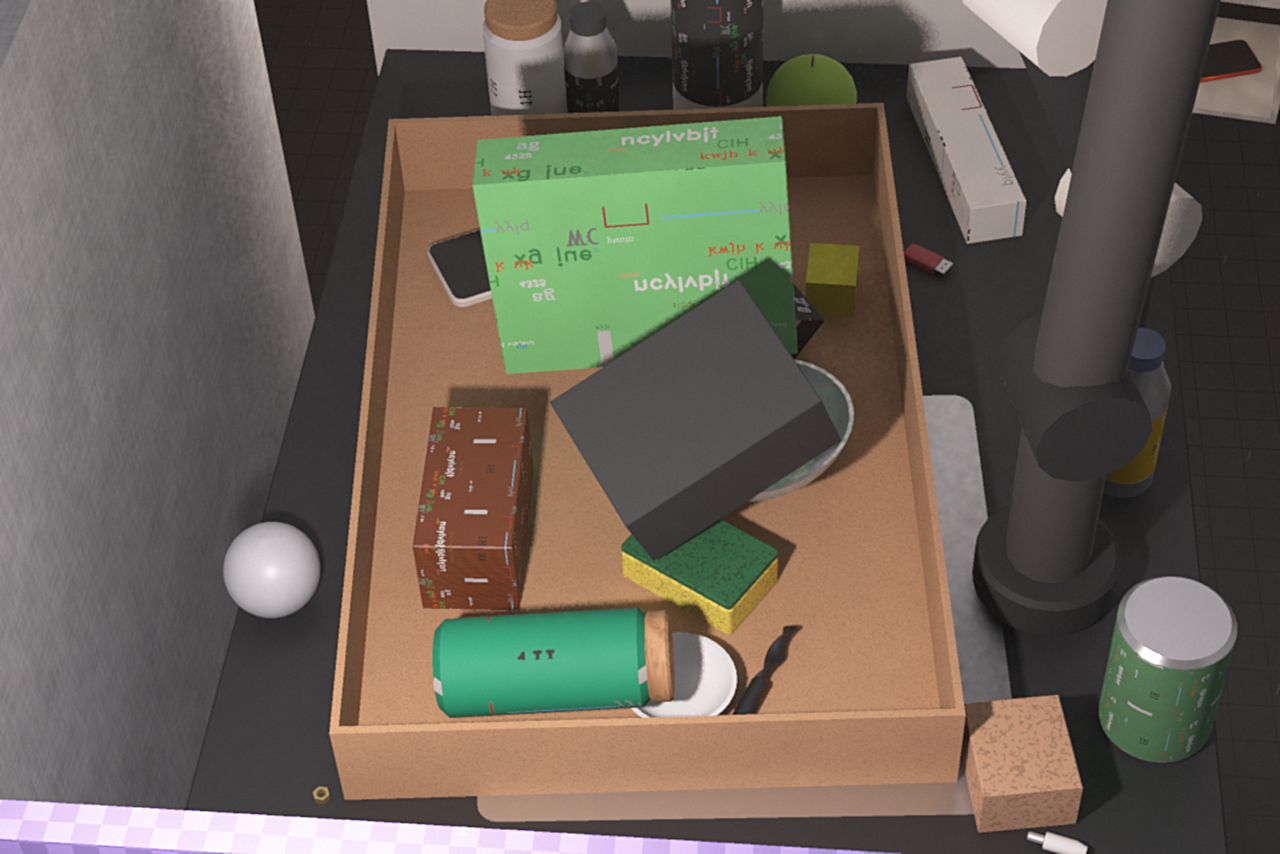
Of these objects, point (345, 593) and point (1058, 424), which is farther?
point (345, 593)

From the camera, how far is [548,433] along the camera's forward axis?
1.684 meters

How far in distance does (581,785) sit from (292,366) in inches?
33.83

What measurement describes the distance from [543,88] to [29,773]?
0.685 meters

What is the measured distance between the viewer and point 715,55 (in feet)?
6.032

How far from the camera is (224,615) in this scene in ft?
6.575

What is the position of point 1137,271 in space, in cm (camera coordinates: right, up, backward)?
(29.2, 9.1, -132.5)

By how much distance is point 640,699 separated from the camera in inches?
57.23

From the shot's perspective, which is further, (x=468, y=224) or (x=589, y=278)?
(x=468, y=224)

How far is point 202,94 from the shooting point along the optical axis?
1.863 metres

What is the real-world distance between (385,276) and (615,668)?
0.433 m

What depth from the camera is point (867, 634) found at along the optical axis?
1548mm

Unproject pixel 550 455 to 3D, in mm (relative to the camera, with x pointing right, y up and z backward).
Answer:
(-66, -21, -1669)

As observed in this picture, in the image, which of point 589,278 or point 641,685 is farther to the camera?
point 589,278

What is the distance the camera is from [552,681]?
4.747ft

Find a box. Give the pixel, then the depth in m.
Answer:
(630, 234), 1.575 m

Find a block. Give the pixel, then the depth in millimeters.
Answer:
(832, 278), 1738 millimeters

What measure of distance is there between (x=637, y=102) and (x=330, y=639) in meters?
0.612

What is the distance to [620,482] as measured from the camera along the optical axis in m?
1.485
